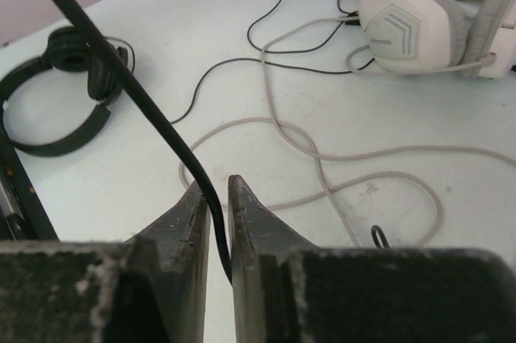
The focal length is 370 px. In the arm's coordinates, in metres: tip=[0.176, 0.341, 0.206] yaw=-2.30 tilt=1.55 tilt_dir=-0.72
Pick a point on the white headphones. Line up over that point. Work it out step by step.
White headphones: pixel (425, 41)
Spot straight below the gripper: (251, 306)
Offset right in the image ≈ 0.188 m
Offset up in the image ≈ 0.220 m
Image right, in the arm's axes = (cos(yaw), sin(yaw)) = (cos(-2.30), sin(-2.30)) = (-0.666, -0.746)
Image up, in the arm's axes = (-sin(yaw), cos(yaw)) = (0.746, -0.666)
Move = offset right · image right + offset up · image up = 0.188 · (-0.666, -0.746) + 0.220 · (0.746, -0.666) = (0.039, -0.287) m
Target = tip + move = (0.176, 0.341) + (0.039, -0.287) = (0.215, 0.054) m
Distance to move = √(0.039² + (-0.287)²) = 0.290 m
Lined up already (within 0.02 m)? 0.290 ≥ 0.02, so no
